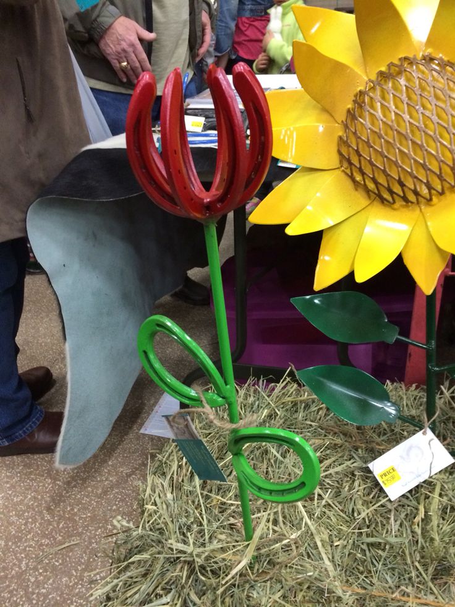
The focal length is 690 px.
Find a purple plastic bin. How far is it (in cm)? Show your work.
Pixel: (296, 331)
Edge pixels: (225, 300), (405, 354)
Size in the image = √((405 - 225)² + (354 - 300)²) = 188 px
Actual size ≈ 34.1 cm
Depth = focal length · actual size / size in the image = 690 · 34.1 / 188 = 125.2 cm
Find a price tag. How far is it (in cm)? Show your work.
Pixel: (195, 449)
Edge pixels: (171, 416), (221, 482)
Size in the image = √((221 - 171)² + (482 - 416)²) = 83 px
Actual size ≈ 8.3 cm
Depth = focal length · actual size / size in the image = 690 · 8.3 / 83 = 69.0 cm
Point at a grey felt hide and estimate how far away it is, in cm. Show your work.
Pixel: (106, 283)
Edge pixels: (89, 456), (114, 150)
Size in the image = √((114 - 89)² + (456 - 150)²) = 307 px
Actual size ≈ 43.5 cm
Depth = focal length · actual size / size in the image = 690 · 43.5 / 307 = 97.8 cm
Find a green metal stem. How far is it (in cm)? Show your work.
Pixel: (226, 355)
Edge pixels: (209, 224), (248, 541)
Size in the image = √((248 - 209)² + (541 - 224)²) = 319 px
Actual size ≈ 30.7 cm
Depth = focal length · actual size / size in the image = 690 · 30.7 / 319 = 66.4 cm
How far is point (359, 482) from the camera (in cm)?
85.5
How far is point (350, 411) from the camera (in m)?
0.753
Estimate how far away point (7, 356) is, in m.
1.089
